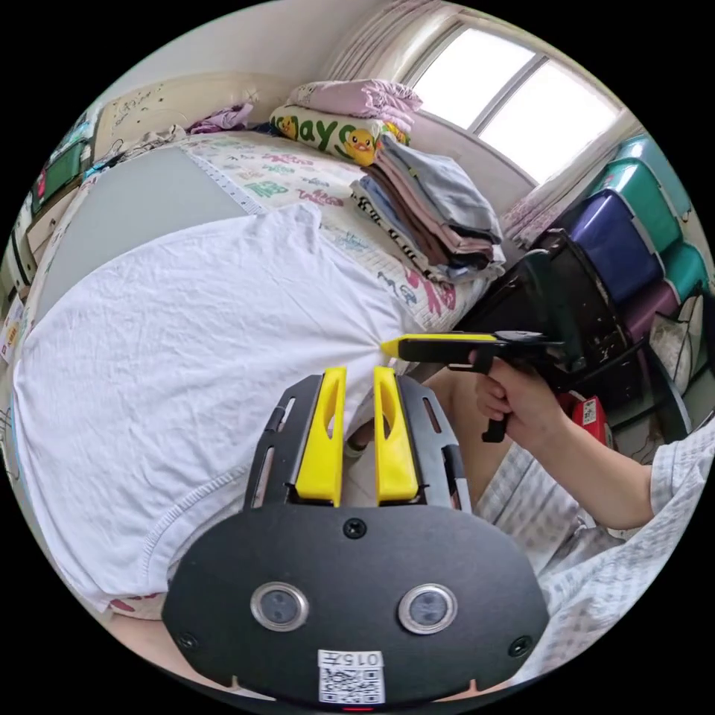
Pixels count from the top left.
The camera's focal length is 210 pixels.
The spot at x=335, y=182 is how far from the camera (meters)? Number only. 0.513
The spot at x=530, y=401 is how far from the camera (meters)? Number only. 0.135
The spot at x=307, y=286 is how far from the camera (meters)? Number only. 0.245
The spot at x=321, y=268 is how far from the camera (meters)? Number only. 0.286
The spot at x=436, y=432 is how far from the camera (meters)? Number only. 0.081
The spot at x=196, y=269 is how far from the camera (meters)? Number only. 0.188
